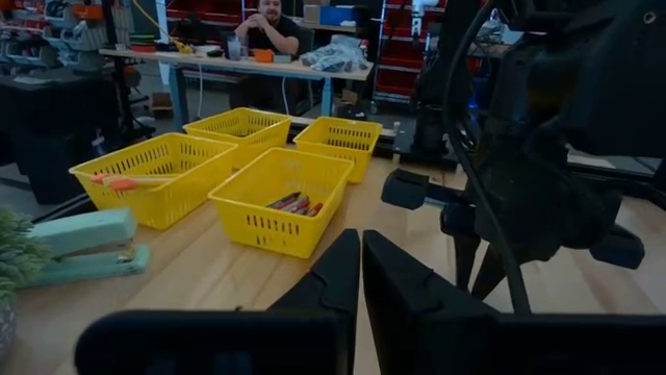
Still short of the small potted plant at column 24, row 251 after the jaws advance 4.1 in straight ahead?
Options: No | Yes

No

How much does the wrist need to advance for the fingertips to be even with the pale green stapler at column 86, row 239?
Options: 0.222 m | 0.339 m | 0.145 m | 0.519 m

0.145 m

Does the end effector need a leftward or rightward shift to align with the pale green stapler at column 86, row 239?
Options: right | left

left

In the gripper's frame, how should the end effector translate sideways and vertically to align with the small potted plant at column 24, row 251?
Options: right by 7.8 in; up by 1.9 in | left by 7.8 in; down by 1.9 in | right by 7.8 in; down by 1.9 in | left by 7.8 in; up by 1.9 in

left by 7.8 in; down by 1.9 in

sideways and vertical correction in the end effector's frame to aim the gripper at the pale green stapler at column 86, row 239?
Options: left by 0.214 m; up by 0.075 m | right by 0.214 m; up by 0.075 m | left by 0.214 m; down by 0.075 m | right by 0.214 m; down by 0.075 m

left by 0.214 m; down by 0.075 m

